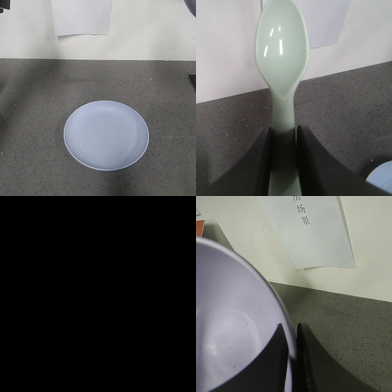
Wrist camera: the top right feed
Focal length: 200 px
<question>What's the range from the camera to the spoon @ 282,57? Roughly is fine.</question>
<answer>about 5 inches</answer>
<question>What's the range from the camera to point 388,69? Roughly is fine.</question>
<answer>about 25 inches</answer>
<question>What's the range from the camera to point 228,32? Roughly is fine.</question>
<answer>about 16 inches</answer>
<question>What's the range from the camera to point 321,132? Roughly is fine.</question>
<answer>about 19 inches</answer>
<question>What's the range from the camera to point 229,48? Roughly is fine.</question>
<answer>about 17 inches</answer>
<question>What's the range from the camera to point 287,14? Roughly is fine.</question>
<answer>about 6 inches</answer>
